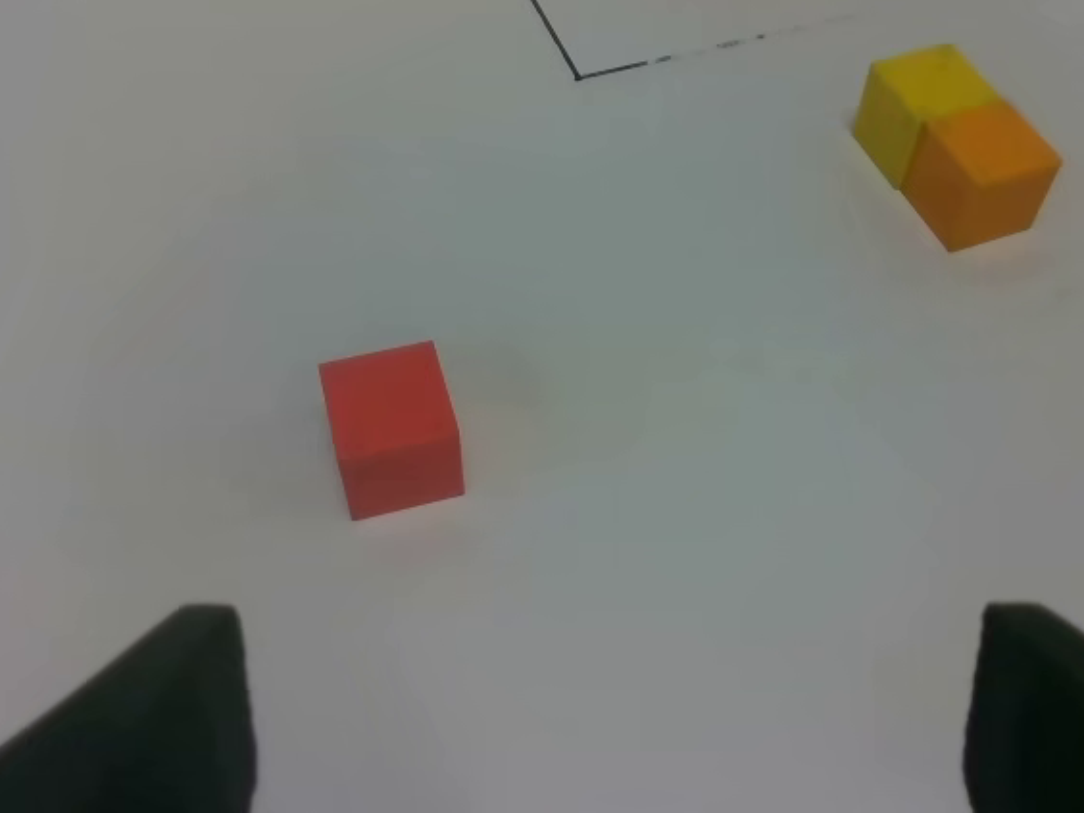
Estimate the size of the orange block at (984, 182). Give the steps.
True span ≈ 6.2 cm
Edges: (929, 123), (1028, 228)
Span in pixels = √((1028 − 929)² + (228 − 123)²) = 144 px
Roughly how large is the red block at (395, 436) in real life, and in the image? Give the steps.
True span ≈ 5.4 cm
Edges: (377, 352), (411, 505)
Span in pixels = √((411 − 377)² + (505 − 352)²) = 157 px
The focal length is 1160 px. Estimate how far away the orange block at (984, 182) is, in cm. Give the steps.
Depth = focal length × true span / span in pixels = 1160 × 6.2 / 144 = 49.9 cm
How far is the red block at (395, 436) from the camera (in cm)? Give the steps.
Depth = focal length × true span / span in pixels = 1160 × 5.4 / 157 = 39.9 cm
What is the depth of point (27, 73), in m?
0.54
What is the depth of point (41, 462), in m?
0.41
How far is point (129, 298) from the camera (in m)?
0.46
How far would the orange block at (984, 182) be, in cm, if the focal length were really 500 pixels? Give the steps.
Depth = focal length × true span / span in pixels = 500 × 6.2 / 144 = 21.5 cm
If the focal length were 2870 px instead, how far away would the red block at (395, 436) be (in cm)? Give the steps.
Depth = focal length × true span / span in pixels = 2870 × 5.4 / 157 = 98.7 cm
